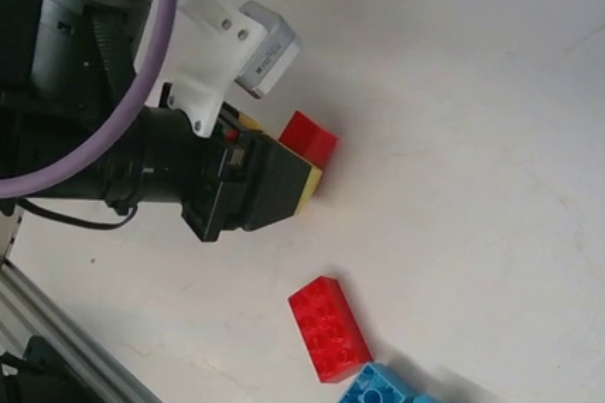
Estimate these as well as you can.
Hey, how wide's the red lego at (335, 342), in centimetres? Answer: 3.5 centimetres
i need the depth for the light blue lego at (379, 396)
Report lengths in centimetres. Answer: 33.4 centimetres
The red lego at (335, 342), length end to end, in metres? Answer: 0.065 metres
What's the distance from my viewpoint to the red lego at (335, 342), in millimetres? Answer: 353 millimetres
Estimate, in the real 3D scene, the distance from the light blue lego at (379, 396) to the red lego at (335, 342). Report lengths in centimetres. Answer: 4.3 centimetres
